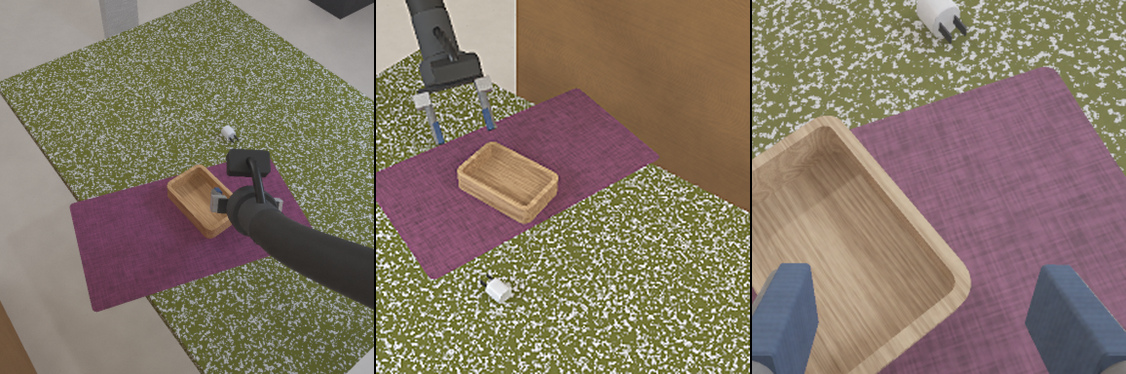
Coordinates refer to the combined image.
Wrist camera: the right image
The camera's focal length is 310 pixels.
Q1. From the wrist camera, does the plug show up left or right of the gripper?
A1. Right

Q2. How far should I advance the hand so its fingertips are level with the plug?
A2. Roughly 20.0 cm

